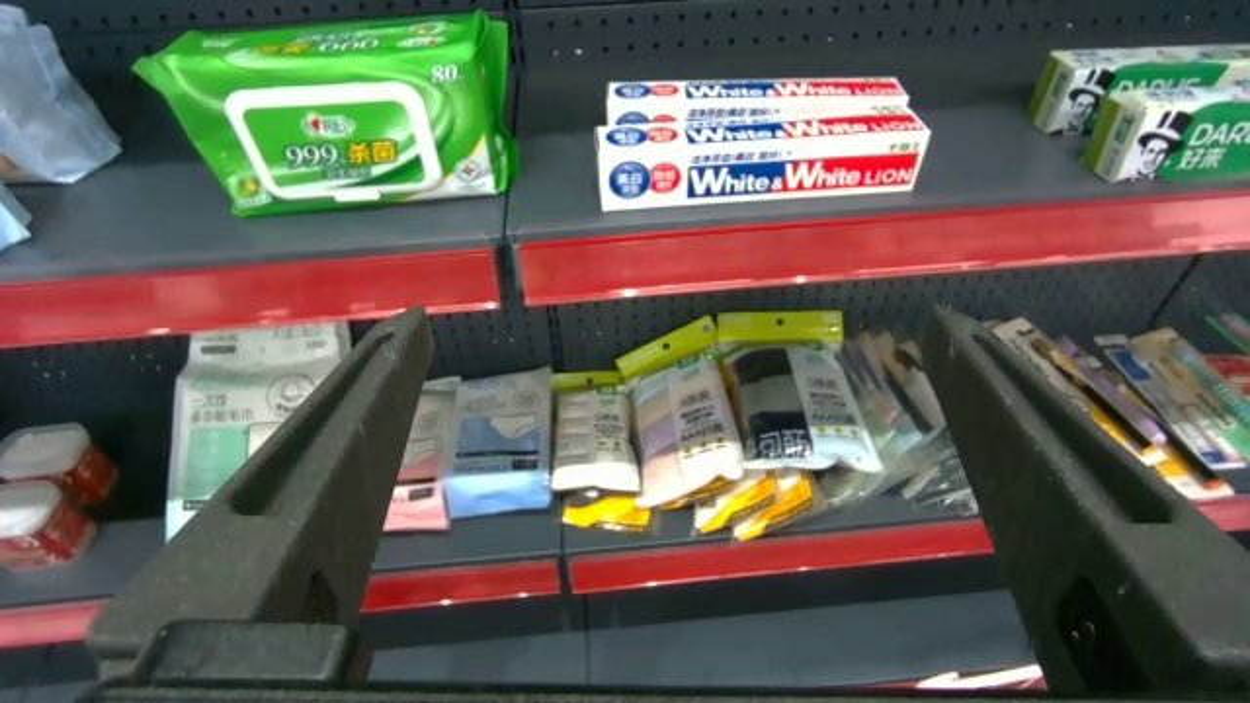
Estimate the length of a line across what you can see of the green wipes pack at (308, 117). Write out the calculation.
Actual size ≈ 19.1 cm
Edge pixels: (182, 126), (502, 104)
Apparent size = √((502 - 182)² + (126 - 104)²) = 321 px
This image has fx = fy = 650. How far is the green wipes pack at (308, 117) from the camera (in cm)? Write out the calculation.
Distance = focal length · actual size / apparent size = 650 · 19.1 / 321 = 38.7 cm
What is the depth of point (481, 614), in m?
1.028
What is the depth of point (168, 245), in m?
0.417
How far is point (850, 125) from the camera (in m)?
0.410
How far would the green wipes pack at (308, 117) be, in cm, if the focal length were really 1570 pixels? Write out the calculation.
Distance = focal length · actual size / apparent size = 1570 · 19.1 / 321 = 93.4 cm
